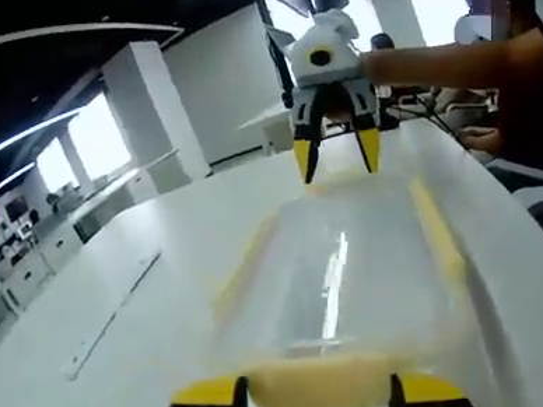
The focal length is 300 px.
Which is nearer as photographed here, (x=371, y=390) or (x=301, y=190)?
(x=371, y=390)

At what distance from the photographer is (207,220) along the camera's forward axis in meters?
0.582

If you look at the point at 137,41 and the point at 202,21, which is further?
the point at 202,21

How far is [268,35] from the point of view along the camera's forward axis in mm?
846

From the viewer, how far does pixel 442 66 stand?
0.343 m

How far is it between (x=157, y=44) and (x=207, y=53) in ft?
3.180

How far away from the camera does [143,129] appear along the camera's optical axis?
4.346m

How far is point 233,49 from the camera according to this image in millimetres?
4765

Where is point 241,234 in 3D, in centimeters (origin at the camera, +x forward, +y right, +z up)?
(46.1, -4.7, -4.7)

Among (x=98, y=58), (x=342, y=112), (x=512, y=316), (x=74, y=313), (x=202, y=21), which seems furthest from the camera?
(x=202, y=21)

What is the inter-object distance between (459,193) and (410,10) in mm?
5286

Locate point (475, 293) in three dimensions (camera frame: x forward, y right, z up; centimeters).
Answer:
(18.6, 15.9, -6.7)

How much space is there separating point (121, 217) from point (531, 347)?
4.101 ft

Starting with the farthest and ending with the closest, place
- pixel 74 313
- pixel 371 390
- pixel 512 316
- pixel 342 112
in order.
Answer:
pixel 74 313, pixel 342 112, pixel 512 316, pixel 371 390

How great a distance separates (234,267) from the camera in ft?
1.229

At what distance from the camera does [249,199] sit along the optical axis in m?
0.591

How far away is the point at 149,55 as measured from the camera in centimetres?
419.1

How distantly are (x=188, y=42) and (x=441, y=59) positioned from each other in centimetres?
565.2

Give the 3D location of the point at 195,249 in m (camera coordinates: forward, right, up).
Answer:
(0.481, -0.128, -0.074)

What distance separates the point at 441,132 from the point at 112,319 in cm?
71.8

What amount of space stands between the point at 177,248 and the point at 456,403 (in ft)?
1.686

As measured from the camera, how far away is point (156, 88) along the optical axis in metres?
4.229
